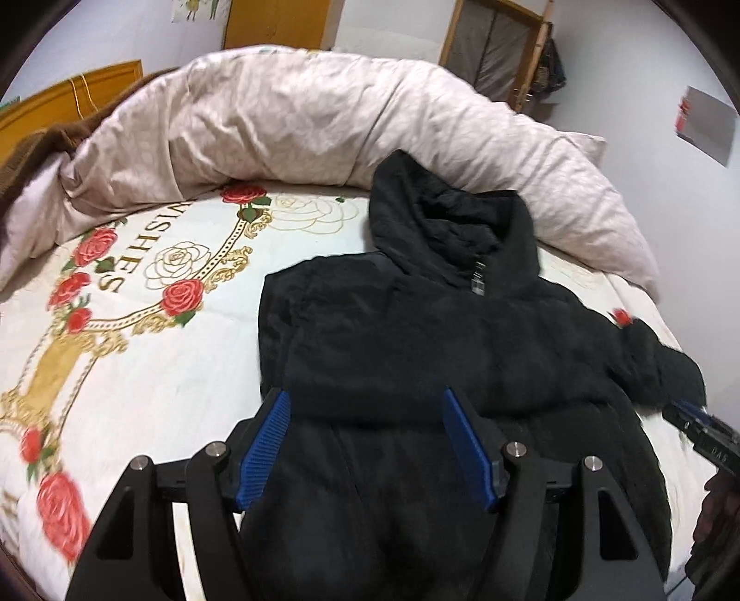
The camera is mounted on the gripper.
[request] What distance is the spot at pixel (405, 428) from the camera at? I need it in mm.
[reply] 214 millimetres
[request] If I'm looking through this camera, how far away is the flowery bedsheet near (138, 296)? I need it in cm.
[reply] 28.7 centimetres
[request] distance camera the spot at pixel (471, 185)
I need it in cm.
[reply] 51.4 centimetres
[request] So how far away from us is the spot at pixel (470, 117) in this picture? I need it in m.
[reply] 0.462 metres
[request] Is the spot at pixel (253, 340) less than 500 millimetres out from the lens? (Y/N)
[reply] Y
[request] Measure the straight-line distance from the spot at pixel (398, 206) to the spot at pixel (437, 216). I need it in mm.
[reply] 135 millimetres
